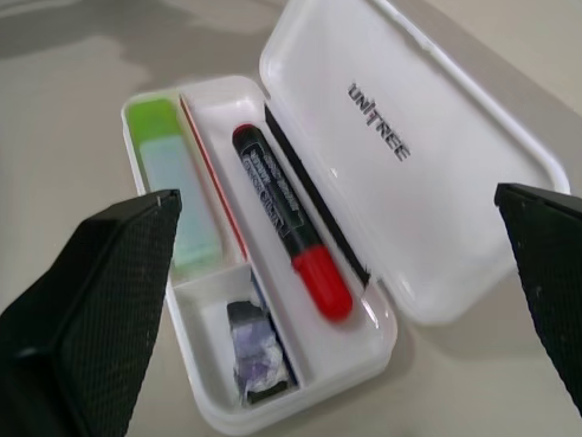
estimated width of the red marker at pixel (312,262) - 0.018 m
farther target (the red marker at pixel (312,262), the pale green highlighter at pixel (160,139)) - the pale green highlighter
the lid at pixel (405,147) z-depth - 0.227 m
